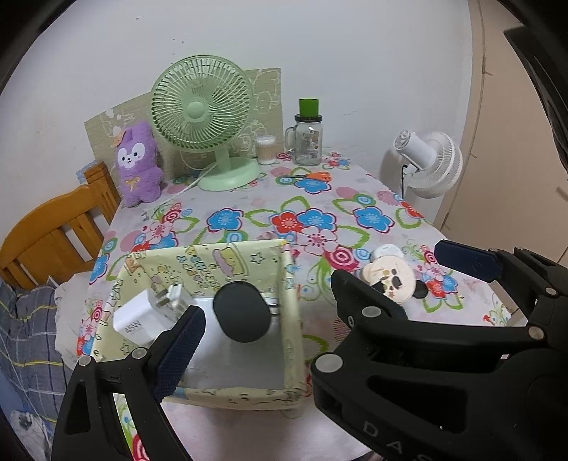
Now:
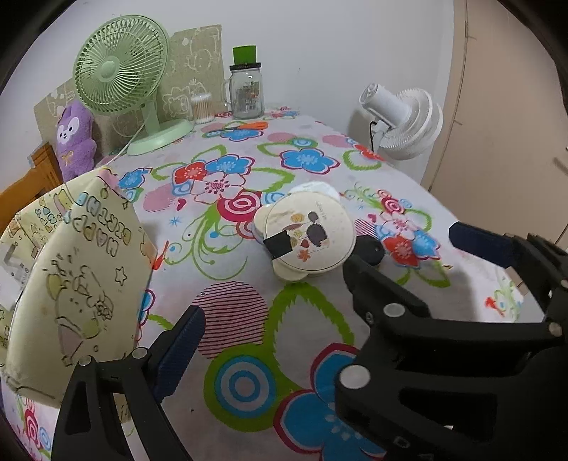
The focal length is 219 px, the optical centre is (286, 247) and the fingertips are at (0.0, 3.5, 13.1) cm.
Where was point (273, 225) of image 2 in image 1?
[374, 277]
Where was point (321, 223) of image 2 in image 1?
[398, 276]
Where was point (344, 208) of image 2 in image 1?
[409, 266]
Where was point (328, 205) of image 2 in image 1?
[401, 264]
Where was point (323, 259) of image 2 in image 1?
[400, 297]
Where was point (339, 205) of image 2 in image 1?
[406, 263]
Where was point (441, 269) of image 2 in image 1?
[458, 298]
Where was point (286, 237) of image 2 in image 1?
[381, 284]
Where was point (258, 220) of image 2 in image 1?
[365, 274]
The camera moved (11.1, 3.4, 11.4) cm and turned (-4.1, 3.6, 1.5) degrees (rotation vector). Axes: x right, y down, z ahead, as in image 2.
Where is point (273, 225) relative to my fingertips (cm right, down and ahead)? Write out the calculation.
Match in image 1: (374, 277)
Lens distortion: too large to triangulate
Depth: about 16.9 cm
Right of the camera = (x - centre x) * depth / focal length = (273 - 286) * 16.9 / 219 = -1.0 cm
Down from the camera = (y - centre y) * depth / focal length = (225 - 247) * 16.9 / 219 = -1.7 cm
Offset = (right, down, depth) - fingertips = (-1.0, -1.7, 16.9) - (0.0, 3.5, 13.1) = (-1.0, -5.2, 3.8) cm
Between the fingers? no
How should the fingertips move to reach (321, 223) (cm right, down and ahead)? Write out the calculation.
Match in image 1: (398, 276)
Lens distortion: too large to triangulate
Depth: about 17.0 cm
Right of the camera = (x - centre x) * depth / focal length = (321 - 286) * 17.0 / 219 = 2.7 cm
Down from the camera = (y - centre y) * depth / focal length = (223 - 247) * 17.0 / 219 = -1.9 cm
Offset = (right, down, depth) - fingertips = (2.7, -1.9, 17.0) - (0.0, 3.5, 13.1) = (2.7, -5.4, 3.9) cm
Between the fingers? no
